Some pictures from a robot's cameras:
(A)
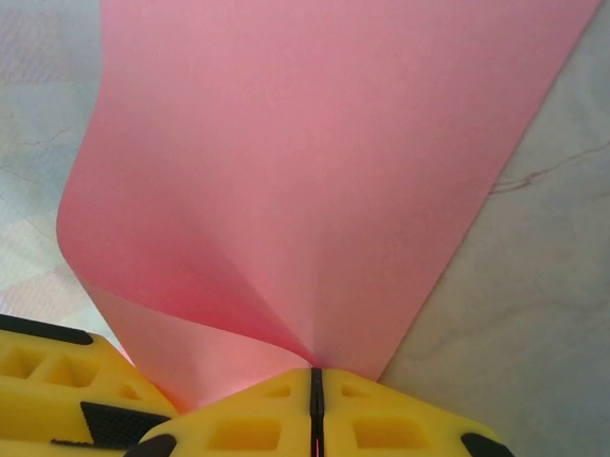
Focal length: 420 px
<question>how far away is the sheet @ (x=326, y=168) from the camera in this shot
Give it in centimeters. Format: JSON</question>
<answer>{"result_cm": 7.5}</answer>
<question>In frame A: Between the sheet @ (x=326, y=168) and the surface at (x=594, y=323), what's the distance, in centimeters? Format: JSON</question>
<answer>{"result_cm": 4.7}</answer>
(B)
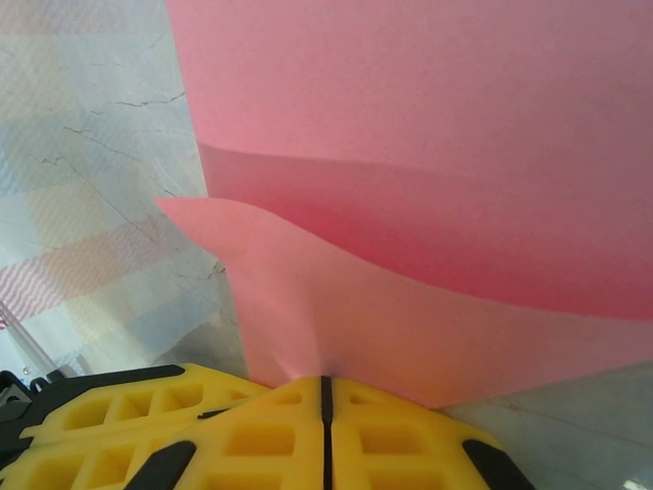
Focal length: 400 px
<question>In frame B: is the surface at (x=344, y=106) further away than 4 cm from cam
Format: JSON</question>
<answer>{"result": true}</answer>
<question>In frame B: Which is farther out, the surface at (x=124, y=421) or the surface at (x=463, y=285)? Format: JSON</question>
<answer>{"result": "surface at (x=124, y=421)"}</answer>
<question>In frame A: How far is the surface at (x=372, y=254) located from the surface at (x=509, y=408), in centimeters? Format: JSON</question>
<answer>{"result_cm": 3.5}</answer>
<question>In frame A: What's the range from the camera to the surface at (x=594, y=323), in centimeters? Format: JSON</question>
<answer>{"result_cm": 5.6}</answer>
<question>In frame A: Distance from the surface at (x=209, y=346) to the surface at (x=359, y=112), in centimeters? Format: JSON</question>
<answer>{"result_cm": 7.5}</answer>
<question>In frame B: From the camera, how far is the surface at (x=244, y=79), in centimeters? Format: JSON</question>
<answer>{"result_cm": 7.4}</answer>
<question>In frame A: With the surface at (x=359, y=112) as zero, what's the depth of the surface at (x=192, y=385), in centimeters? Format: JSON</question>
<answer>{"result_cm": 4.0}</answer>
